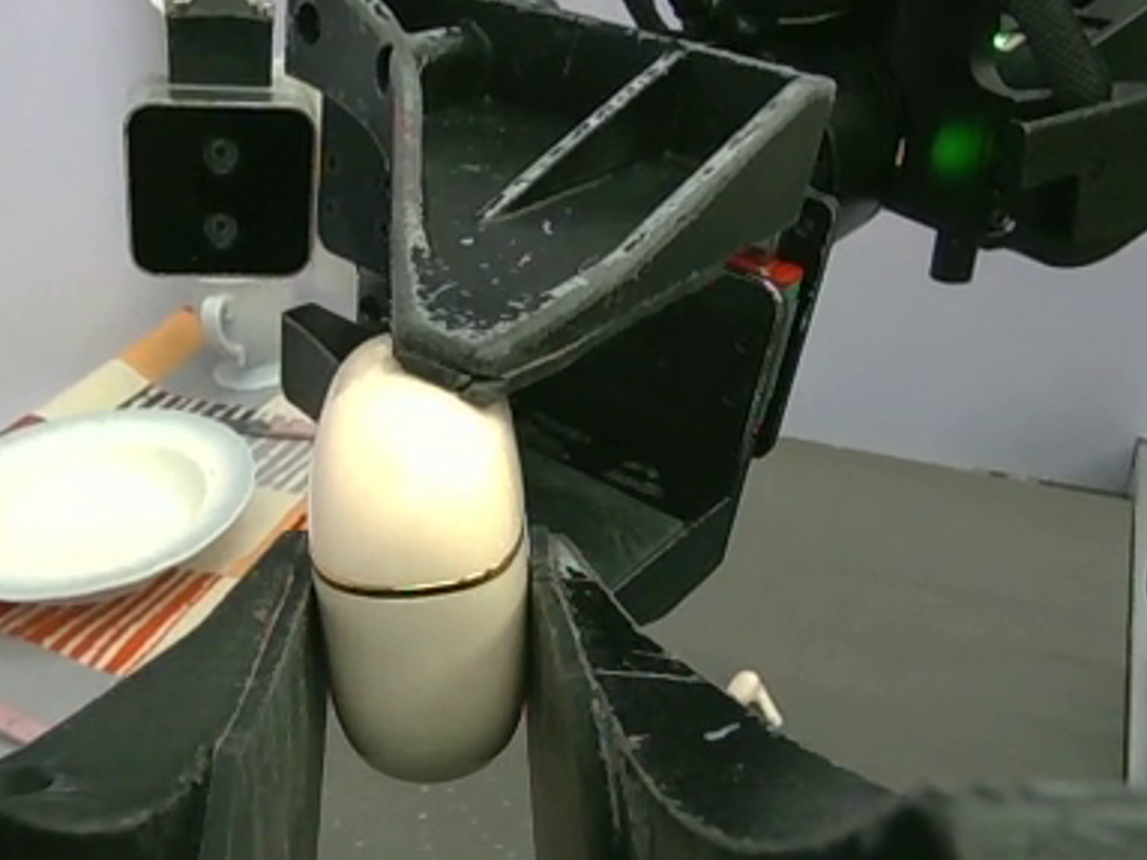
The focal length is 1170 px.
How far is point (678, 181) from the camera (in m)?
0.167
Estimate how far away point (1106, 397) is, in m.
0.742
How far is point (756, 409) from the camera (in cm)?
19.1
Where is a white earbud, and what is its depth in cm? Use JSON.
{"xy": [420, 552], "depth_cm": 11.3}
